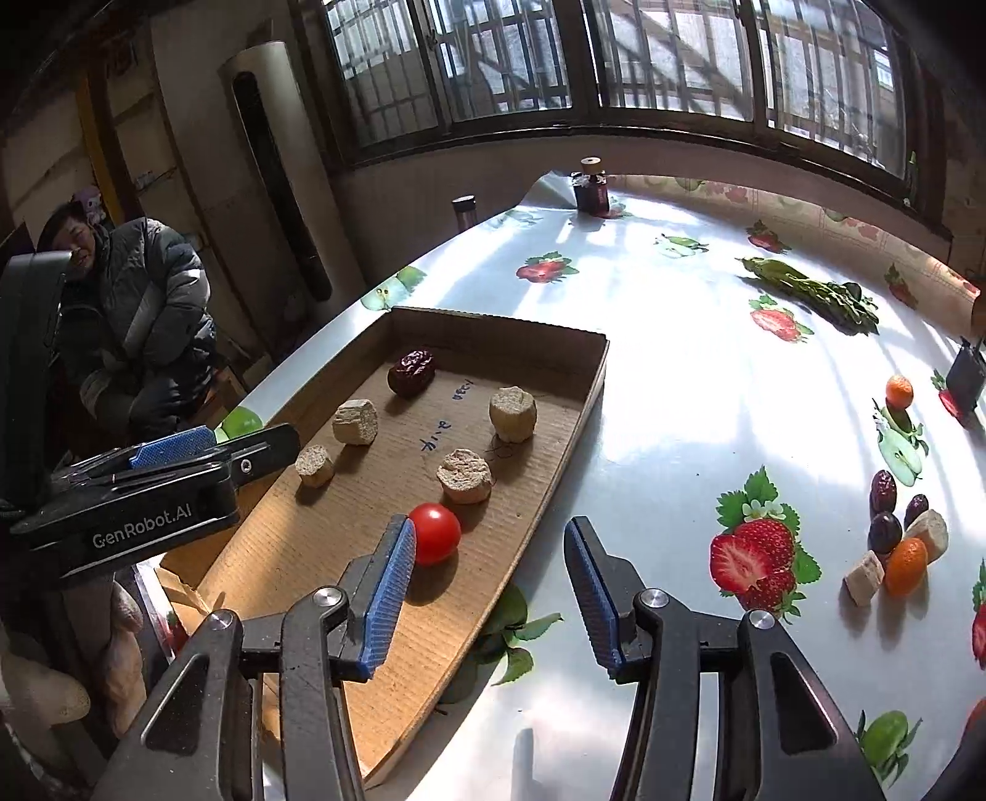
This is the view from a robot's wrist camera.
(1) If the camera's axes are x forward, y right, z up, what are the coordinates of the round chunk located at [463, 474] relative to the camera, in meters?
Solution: 0.204, -0.013, -0.026
